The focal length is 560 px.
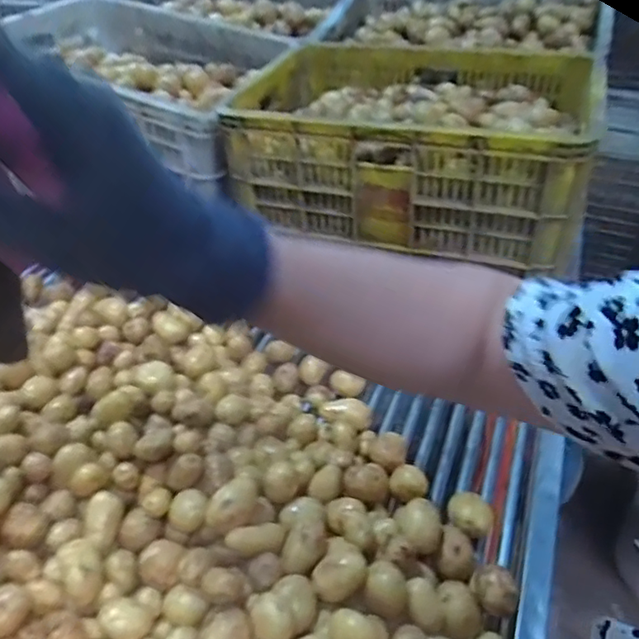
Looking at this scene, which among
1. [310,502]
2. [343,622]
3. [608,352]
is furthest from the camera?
[310,502]

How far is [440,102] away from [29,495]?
0.812 meters

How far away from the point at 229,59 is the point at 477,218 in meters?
0.693

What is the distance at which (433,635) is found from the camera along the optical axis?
0.521 m

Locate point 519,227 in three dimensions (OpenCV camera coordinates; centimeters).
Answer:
(27.6, -12.7, 77.7)

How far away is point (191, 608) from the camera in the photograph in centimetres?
53.2

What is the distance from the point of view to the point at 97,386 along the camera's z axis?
2.370 feet

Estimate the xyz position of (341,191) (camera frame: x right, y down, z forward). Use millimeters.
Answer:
(32, -189, 833)

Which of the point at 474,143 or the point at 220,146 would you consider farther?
the point at 220,146

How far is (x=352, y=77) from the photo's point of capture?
1.087 m

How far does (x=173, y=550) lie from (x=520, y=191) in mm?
599

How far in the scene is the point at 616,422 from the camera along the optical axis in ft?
0.865

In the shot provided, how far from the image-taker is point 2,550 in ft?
1.769

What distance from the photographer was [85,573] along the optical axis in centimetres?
52.8

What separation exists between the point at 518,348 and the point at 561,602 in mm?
1392

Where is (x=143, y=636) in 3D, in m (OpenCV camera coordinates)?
(-0.158, 0.285, 0.507)

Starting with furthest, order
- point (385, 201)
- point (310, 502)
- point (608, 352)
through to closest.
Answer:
1. point (385, 201)
2. point (310, 502)
3. point (608, 352)

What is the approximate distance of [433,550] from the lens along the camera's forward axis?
576mm

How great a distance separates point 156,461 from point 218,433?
0.300ft

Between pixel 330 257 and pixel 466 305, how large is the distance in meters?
0.086

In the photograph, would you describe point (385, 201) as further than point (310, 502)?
Yes

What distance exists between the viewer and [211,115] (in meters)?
0.849

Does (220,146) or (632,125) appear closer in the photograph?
(220,146)
